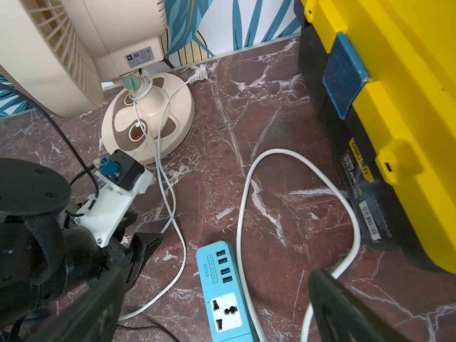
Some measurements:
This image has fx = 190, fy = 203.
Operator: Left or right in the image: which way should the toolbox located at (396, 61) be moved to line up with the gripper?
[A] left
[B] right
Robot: A
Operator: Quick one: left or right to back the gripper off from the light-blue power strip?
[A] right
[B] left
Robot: B
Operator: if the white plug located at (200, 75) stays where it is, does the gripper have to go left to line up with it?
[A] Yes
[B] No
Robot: A
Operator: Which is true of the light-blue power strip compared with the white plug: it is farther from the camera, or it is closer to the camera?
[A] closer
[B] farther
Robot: A
